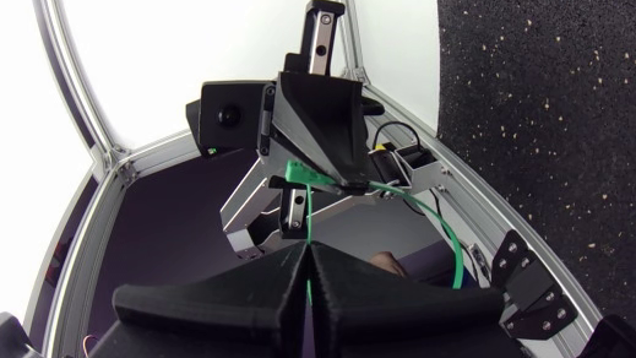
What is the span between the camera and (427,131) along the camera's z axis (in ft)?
1.644

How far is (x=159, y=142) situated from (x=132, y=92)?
0.549 ft

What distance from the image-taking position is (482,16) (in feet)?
0.839

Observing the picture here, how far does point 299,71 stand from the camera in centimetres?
16.1

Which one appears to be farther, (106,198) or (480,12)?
(106,198)

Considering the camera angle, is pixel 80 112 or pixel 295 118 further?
pixel 80 112

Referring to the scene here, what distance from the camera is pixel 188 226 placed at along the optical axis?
1.658m

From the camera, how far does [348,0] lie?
0.606 m

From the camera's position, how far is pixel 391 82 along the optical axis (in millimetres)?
606

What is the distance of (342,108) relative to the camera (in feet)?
0.496

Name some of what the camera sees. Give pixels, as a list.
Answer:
- green strand (309,218)

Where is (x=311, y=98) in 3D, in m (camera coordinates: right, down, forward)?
(-0.003, -0.044, 0.148)

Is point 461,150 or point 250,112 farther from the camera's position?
point 461,150

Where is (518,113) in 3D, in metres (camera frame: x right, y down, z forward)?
(0.241, -0.077, 0.263)

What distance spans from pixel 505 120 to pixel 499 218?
134mm

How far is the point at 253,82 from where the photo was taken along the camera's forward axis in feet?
0.580

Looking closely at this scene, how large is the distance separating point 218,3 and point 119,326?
2.388 feet

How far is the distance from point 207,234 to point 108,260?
2.896ft
